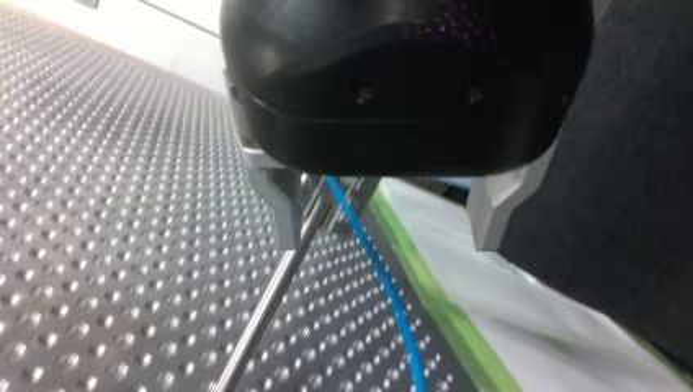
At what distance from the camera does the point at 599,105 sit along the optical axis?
0.798 metres

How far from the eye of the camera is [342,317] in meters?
0.347

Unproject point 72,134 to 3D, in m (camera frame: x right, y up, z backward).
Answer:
(-0.223, 0.061, -0.399)

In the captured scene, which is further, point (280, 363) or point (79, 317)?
point (280, 363)

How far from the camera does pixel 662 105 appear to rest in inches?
28.74

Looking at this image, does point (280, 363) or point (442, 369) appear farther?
point (442, 369)

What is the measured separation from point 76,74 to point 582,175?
2.355 ft

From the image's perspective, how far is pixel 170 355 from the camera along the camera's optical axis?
0.239 meters

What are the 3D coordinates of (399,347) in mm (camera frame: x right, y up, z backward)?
(33, -95, -348)

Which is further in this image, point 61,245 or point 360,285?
point 360,285

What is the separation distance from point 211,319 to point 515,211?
2.254 feet

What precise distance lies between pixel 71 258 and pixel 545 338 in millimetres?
442

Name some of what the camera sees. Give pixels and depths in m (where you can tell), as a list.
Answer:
- post (272,298): 0.192 m
- blue cable (380,270)

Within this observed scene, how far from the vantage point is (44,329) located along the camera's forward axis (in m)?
0.216

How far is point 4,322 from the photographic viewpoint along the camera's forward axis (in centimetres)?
20.8

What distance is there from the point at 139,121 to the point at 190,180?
4.66 inches

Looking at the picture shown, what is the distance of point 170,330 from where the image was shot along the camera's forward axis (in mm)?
253

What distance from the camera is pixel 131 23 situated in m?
1.082
